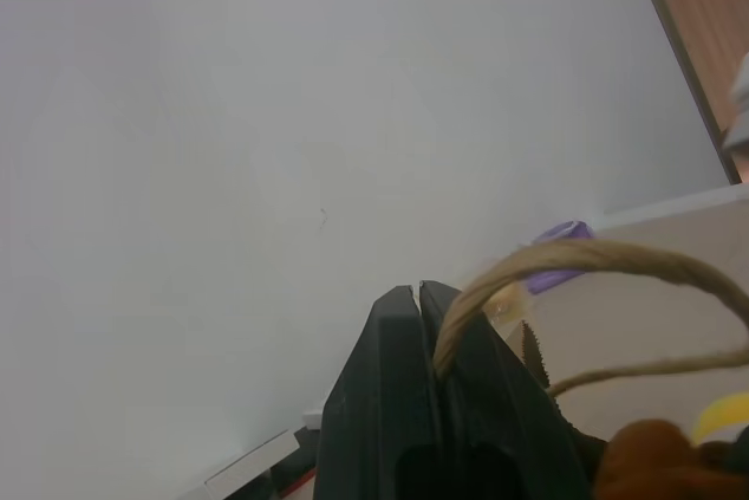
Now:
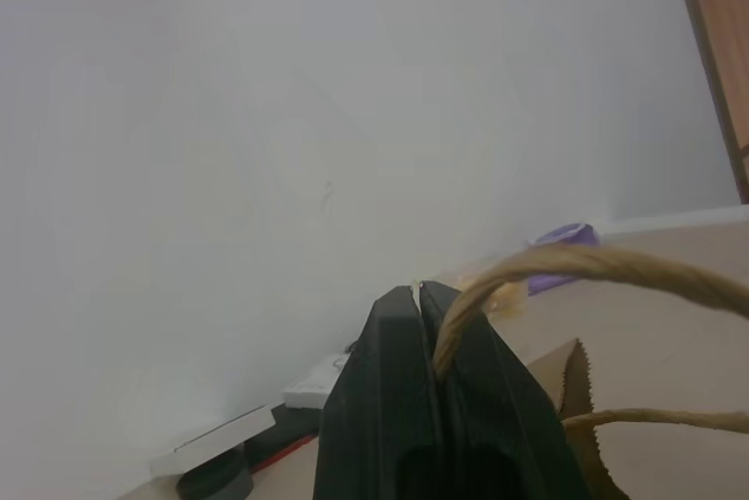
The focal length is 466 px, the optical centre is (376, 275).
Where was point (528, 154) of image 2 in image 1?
[516, 158]
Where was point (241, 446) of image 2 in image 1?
[268, 472]
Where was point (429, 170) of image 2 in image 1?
[421, 185]
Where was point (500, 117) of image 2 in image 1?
[484, 126]
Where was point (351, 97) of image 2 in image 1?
[339, 123]
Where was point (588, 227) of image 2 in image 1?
[582, 224]
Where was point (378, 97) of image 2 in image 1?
[365, 120]
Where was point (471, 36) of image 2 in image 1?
[448, 52]
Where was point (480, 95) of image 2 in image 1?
[463, 107]
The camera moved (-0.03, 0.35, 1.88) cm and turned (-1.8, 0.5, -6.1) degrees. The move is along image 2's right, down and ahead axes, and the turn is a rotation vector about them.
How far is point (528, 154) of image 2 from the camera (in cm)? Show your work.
Same point in image 1: (516, 158)
Lens distortion: small
Corrected for the turn = (516, 158) rotated by (1.8, -0.5, 6.1) degrees = (525, 158)
Parallax in y = 158 - 154 = 4 px, too small to triangulate
Depth by eye: about 88.0 cm
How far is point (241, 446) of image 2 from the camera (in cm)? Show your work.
Same point in image 1: (268, 472)
Lens distortion: small
Corrected for the turn = (268, 472) rotated by (1.8, -0.5, 6.1) degrees = (246, 443)
Parallax in x = 246 - 241 = 5 px, too small to triangulate
Depth by eye: about 51.5 cm
